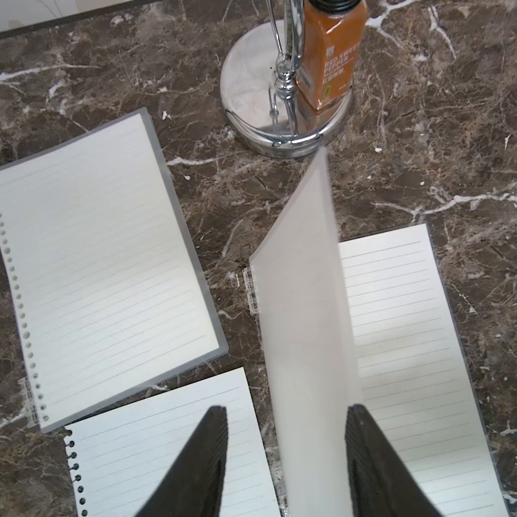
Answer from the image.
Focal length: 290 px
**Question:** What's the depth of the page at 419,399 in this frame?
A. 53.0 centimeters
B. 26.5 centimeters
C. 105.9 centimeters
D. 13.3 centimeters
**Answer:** B

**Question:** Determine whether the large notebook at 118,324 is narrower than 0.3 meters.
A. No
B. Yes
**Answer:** B

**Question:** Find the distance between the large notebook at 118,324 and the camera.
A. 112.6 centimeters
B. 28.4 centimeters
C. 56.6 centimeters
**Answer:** B

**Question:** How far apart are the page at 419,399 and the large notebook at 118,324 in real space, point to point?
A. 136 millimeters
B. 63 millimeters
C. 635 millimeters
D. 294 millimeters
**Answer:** D

